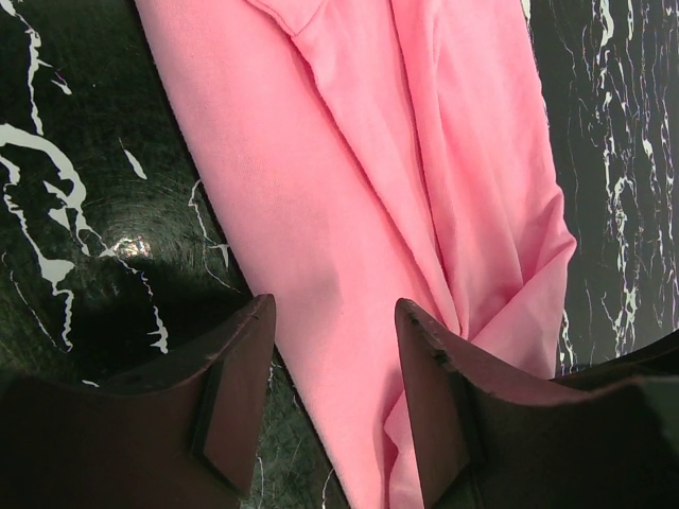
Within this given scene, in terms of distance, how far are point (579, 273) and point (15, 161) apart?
1.162 feet

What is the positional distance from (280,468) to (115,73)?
6.16 inches

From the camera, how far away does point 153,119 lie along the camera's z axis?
0.441 feet

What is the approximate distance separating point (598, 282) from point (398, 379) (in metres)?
0.246

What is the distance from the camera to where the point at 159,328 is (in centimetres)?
13.8

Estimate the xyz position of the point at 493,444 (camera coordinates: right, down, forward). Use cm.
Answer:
(2.3, 2.8, 6.2)

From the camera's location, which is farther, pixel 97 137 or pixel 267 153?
pixel 267 153

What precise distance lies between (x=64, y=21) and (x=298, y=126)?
77mm

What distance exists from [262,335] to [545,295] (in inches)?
6.83

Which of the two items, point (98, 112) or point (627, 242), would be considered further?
point (627, 242)

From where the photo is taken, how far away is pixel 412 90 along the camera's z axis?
191 mm

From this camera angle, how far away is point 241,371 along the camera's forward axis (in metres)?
0.100

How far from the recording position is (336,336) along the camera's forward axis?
17.6 cm

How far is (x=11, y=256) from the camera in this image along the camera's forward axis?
0.114 m

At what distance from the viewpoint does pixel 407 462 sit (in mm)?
195

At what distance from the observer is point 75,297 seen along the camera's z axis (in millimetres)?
123

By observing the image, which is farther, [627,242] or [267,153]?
[627,242]

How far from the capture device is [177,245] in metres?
0.141

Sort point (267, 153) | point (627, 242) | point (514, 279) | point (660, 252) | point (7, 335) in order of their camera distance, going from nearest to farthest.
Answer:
point (7, 335), point (267, 153), point (514, 279), point (627, 242), point (660, 252)

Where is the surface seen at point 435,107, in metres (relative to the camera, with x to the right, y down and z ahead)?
(0.044, -0.070, 0.191)

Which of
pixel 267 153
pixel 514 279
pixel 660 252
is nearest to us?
pixel 267 153

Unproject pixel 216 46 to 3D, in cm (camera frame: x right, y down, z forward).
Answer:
(-4.1, -7.1, 13.7)

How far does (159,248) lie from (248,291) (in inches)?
1.42
